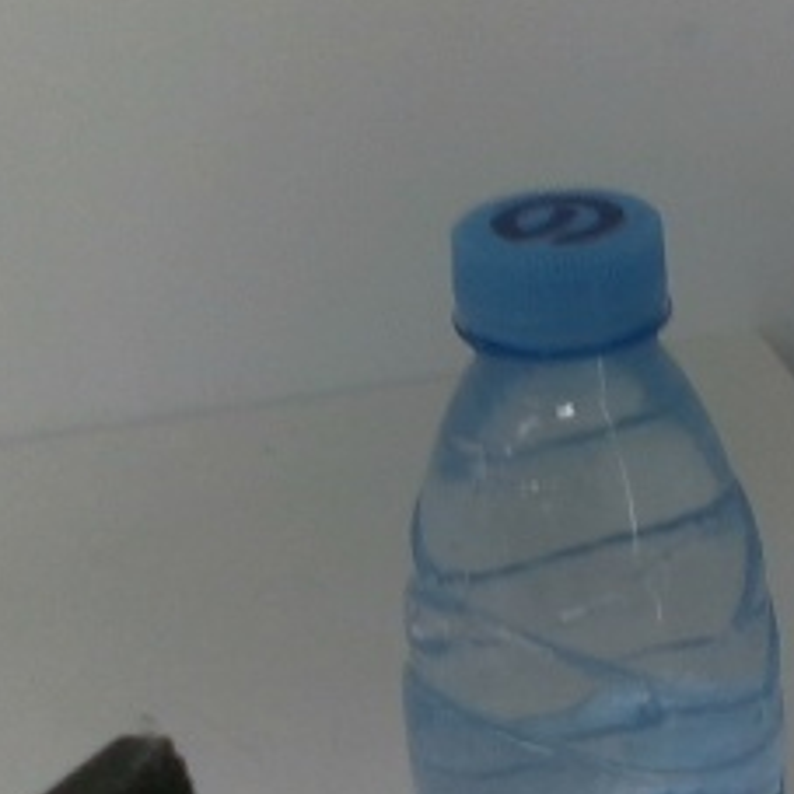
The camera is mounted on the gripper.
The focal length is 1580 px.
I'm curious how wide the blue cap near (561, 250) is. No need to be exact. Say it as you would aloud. three centimetres
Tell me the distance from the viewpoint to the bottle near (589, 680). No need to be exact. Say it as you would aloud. twenty-four centimetres
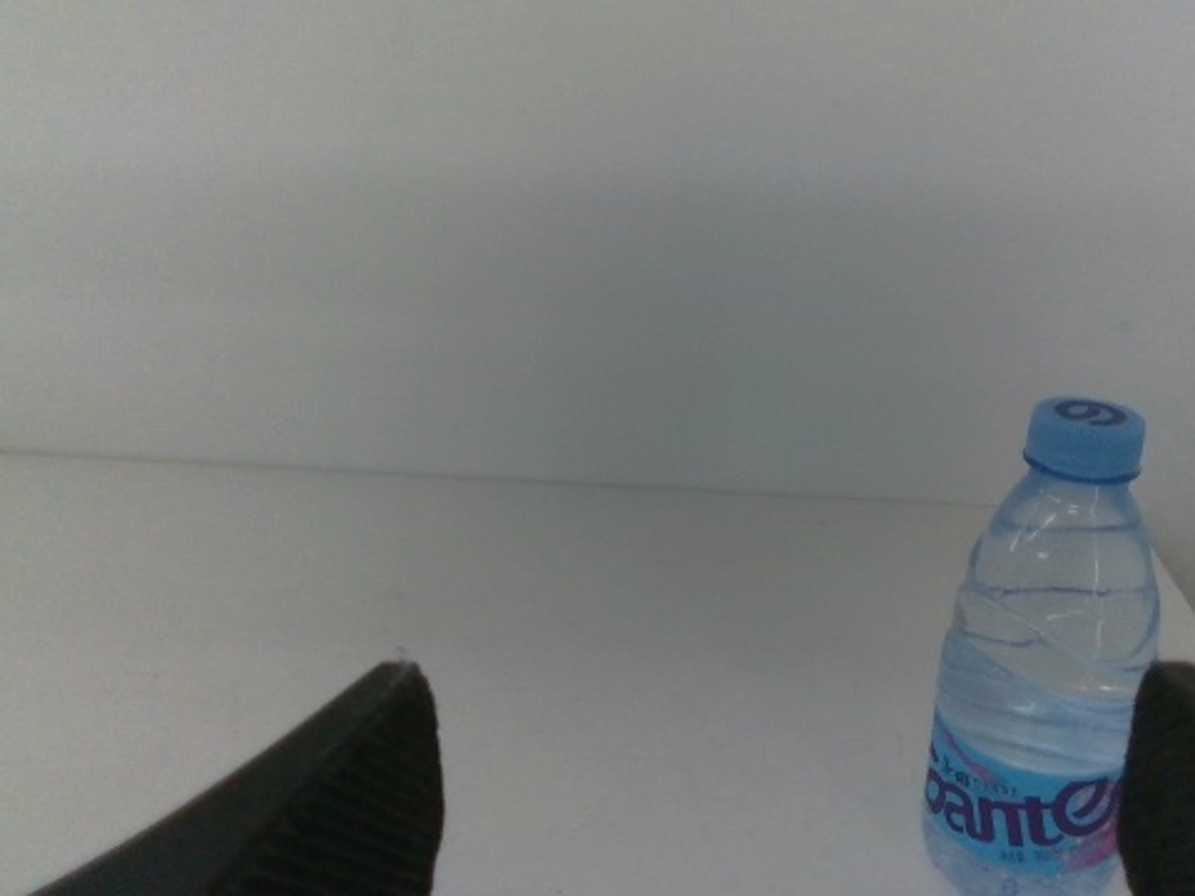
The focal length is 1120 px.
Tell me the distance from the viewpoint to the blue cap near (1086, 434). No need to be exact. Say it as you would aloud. thirty-one centimetres
